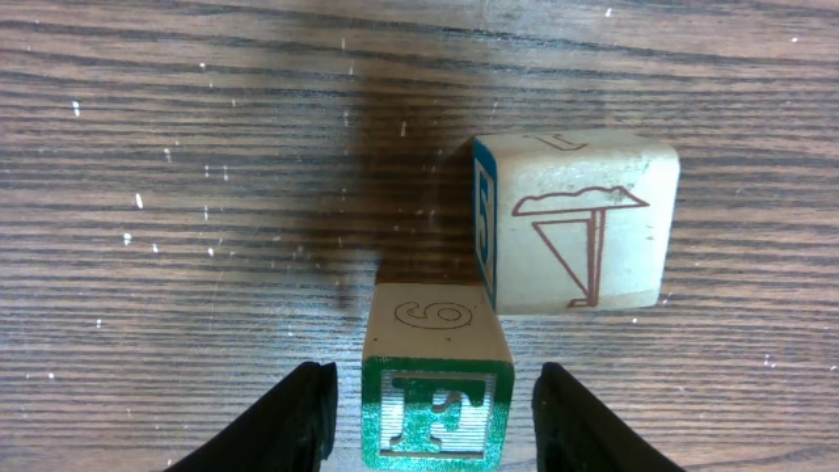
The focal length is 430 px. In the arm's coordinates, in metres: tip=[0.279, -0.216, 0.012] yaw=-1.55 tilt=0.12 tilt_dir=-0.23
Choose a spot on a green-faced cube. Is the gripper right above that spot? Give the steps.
Green-faced cube: pixel (438, 361)
Spot straight below the gripper: (416, 387)
Error right in the image ≈ 0.004 m
Error up in the image ≈ 0.014 m
Image right, in the arm's axes = (cos(yaw), sin(yaw)) = (cos(-1.55), sin(-1.55)) = (0.021, -1.000)
Image up, in the arm's axes = (-sin(yaw), cos(yaw)) = (1.000, 0.021)
Move = error right × image right + error up × image up = 0.004 × (0.021, -1.000) + 0.014 × (1.000, 0.021) = (0.014, -0.004) m
New position = tip + move = (0.279, -0.216) + (0.014, -0.004) = (0.293, -0.220) m
Length of the move = √(0.014² + (-0.004)²) = 0.015 m
Lined up (within 0.02 m)? 0.015 < 0.02, so yes
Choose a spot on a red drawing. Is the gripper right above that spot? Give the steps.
Red drawing: pixel (595, 201)
Spot straight below the gripper: (416, 387)
Error right in the image ≈ 0.030 m
Error up in the image ≈ 0.045 m
Image right, in the arm's axes = (cos(yaw), sin(yaw)) = (cos(-1.55), sin(-1.55)) = (0.021, -1.000)
Image up, in the arm's axes = (-sin(yaw), cos(yaw)) = (1.000, 0.021)
Move = error right × image right + error up × image up = 0.030 × (0.021, -1.000) + 0.045 × (1.000, 0.021) = (0.046, -0.029) m
New position = tip + move = (0.279, -0.216) + (0.046, -0.029) = (0.325, -0.245) m
Length of the move = √(0.046² + (-0.029)²) = 0.054 m
Lined up (within 0.02 m)? 0.054 ≥ 0.02, so no
